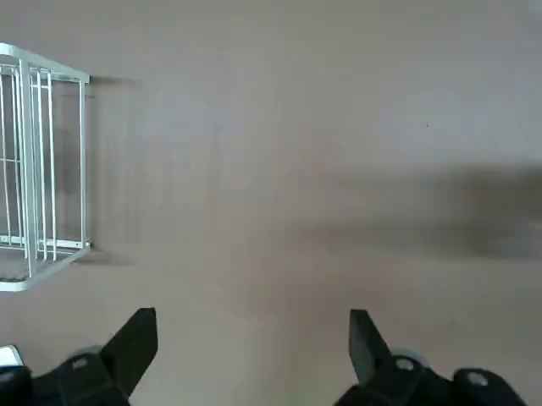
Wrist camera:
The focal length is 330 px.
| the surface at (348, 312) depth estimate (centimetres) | 64 |
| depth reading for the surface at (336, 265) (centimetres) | 63 |
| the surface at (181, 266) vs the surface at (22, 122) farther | surface at (181, 266) |
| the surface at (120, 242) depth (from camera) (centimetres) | 62 |
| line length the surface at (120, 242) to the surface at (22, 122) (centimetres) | 26 |
